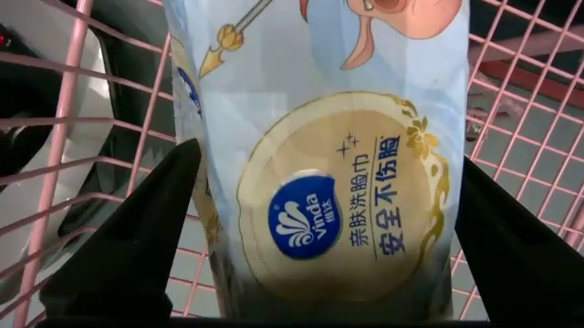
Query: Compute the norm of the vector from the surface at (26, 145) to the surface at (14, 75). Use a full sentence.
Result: Going straight from the surface at (26, 145) to the surface at (14, 75) covers 5.2 inches.
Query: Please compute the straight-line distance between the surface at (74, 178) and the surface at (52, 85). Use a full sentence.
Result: The surface at (74, 178) and the surface at (52, 85) are 7.0 inches apart.
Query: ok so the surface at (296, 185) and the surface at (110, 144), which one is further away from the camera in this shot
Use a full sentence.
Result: Between the surface at (296, 185) and the surface at (110, 144), the more distant from the lens is the surface at (110, 144).
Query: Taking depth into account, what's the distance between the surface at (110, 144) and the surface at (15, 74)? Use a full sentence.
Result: The direct distance between the surface at (110, 144) and the surface at (15, 74) works out to 7.7 inches.
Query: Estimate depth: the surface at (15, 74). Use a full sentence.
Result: In camera coordinates, the surface at (15, 74) has a depth of 21.7 inches.
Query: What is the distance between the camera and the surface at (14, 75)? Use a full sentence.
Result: The surface at (14, 75) has a depth from the camera of 21.7 inches.
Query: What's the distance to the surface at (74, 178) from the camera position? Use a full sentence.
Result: From the viewpoint of this photo, the surface at (74, 178) is 22.8 inches away.
